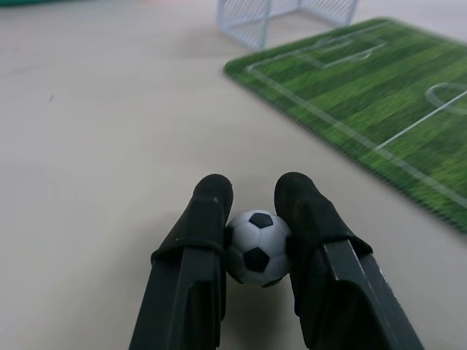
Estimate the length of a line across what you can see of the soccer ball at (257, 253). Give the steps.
True size ≈ 2.1 cm
Edge pixels: (257, 210), (257, 286)
Apparent size = 286 - 210 = 76 px
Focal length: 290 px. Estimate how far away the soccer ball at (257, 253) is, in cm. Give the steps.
Depth = focal length * true size / apparent size = 290 * 2.1 / 76 = 8.0 cm
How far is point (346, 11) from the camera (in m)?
0.296
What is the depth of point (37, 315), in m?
0.083
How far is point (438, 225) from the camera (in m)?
0.108
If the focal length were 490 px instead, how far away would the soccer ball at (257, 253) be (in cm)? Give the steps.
Depth = focal length * true size / apparent size = 490 * 2.1 / 76 = 13.5 cm
